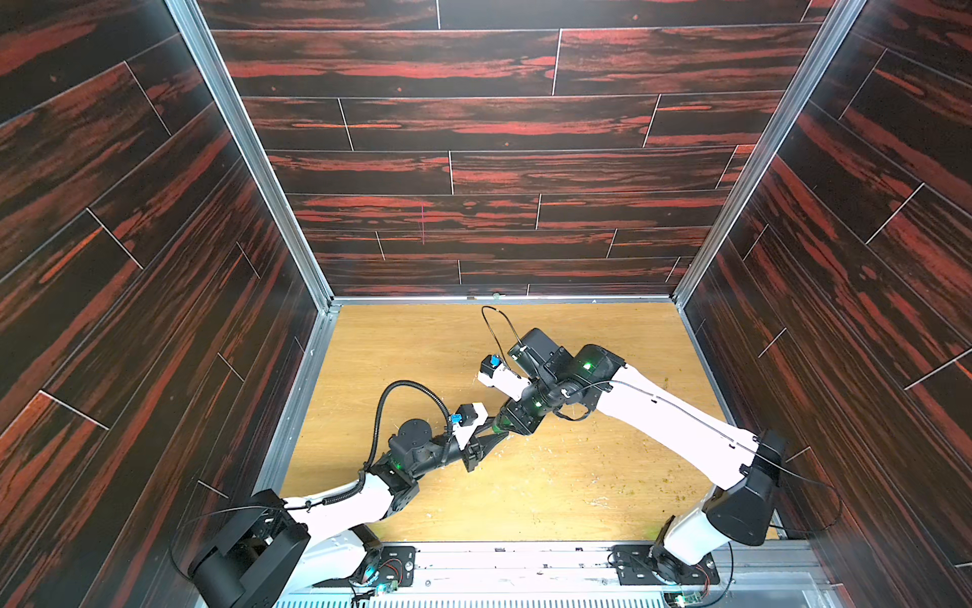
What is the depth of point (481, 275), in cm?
118.0
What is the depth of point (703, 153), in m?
0.88
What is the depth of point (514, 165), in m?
0.89
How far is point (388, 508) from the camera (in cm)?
61.1
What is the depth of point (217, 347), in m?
0.78
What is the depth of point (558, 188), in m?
0.94
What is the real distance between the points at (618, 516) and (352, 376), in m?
0.76
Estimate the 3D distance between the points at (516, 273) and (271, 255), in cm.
69.2
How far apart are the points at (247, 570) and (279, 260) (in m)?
0.81
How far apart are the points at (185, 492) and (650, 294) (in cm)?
130.2
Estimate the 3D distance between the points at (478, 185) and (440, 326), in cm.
43.7
